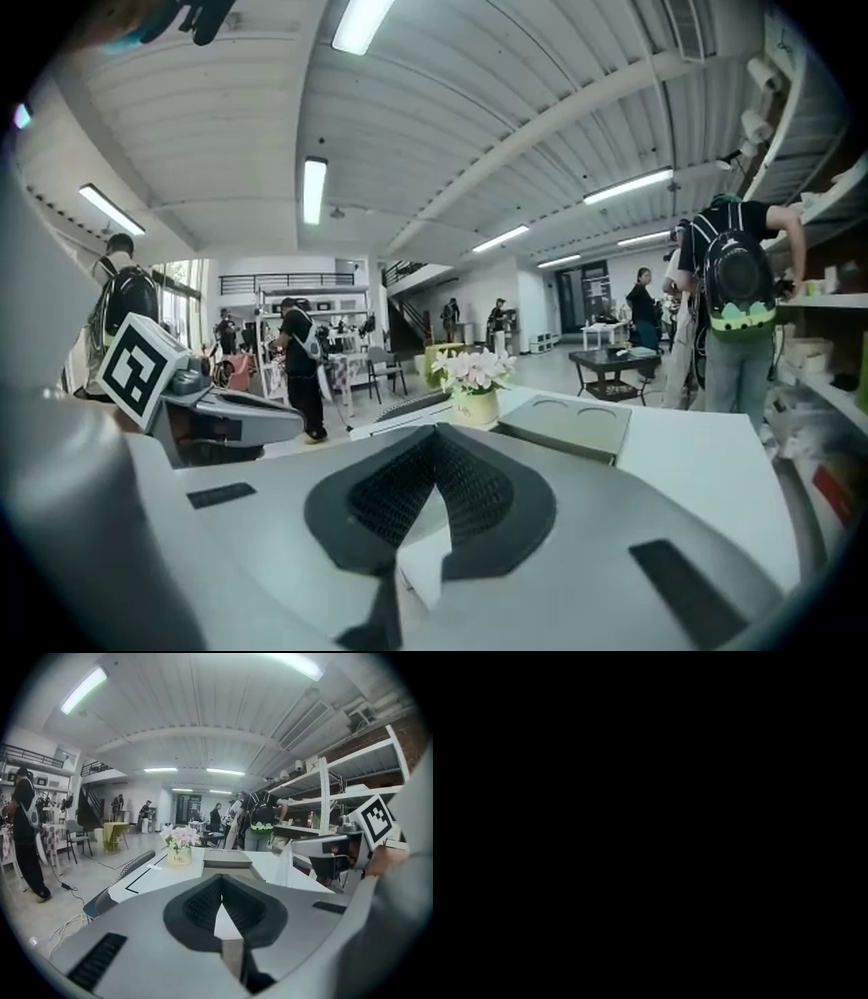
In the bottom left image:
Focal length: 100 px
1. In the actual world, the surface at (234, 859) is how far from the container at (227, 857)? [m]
Somewhere around 0.035m.
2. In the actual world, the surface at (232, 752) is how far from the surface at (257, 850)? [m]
Somewhere around 2.602m.
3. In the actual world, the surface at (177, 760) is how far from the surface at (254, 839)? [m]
Somewhere around 3.432m.
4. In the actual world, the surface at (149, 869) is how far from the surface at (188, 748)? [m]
Somewhere around 3.090m.
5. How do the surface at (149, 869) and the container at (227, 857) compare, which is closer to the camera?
The surface at (149, 869), by the look of it.
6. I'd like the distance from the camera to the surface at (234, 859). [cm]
I'd say 48.4cm.
